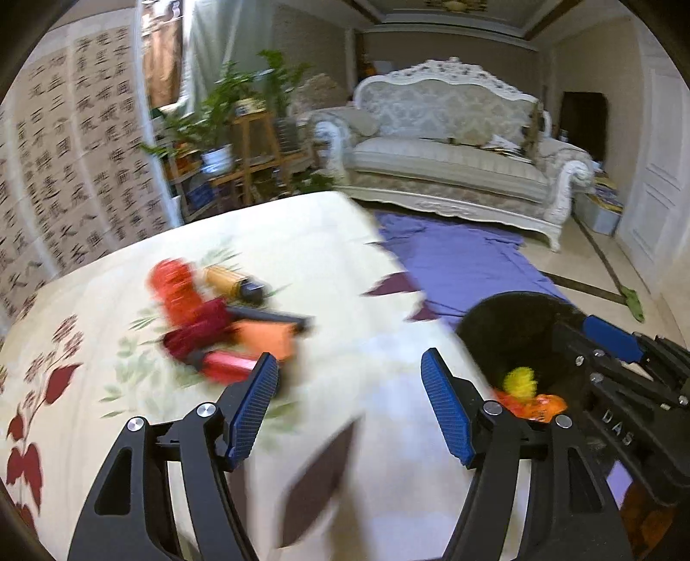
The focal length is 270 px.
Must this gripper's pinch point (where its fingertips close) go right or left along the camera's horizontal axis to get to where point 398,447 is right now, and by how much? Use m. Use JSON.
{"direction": "right", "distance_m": 0.028}

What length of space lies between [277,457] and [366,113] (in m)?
2.257

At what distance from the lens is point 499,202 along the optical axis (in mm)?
1352

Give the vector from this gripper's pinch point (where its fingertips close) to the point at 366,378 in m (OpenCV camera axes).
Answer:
(0.012, 0.022, 0.033)

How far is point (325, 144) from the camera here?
1564 millimetres

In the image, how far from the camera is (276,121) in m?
1.162

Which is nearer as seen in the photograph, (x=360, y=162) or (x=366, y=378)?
(x=366, y=378)

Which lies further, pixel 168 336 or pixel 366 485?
pixel 168 336

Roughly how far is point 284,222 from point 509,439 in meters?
0.337

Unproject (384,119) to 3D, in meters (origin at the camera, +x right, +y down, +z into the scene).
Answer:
(0.288, -1.382, 1.812)

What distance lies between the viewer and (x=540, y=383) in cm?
33.4

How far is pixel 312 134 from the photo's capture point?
1.533 meters

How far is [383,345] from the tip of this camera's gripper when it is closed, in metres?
0.057

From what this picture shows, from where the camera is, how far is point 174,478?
105mm

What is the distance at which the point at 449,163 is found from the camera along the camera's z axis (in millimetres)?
1320

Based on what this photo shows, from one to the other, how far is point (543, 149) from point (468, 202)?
70.7 centimetres

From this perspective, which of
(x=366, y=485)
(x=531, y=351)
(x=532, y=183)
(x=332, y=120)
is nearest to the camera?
(x=366, y=485)

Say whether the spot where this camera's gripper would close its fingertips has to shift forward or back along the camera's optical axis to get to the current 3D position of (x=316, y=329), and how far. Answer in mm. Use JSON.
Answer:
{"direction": "forward", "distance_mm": 66}

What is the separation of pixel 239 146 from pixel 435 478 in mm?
1451

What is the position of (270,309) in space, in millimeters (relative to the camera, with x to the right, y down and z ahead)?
(-66, 16, 216)

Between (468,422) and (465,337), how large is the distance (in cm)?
23.8

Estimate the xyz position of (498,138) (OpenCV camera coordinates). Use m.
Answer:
(1.098, -1.112, 1.485)

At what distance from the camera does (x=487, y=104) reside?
1.467m

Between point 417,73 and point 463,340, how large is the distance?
7.705 feet

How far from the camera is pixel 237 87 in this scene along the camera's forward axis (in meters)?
0.983

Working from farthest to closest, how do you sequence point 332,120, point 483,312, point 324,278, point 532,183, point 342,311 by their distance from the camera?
1. point 332,120
2. point 532,183
3. point 483,312
4. point 324,278
5. point 342,311

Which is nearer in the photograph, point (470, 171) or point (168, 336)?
point (168, 336)
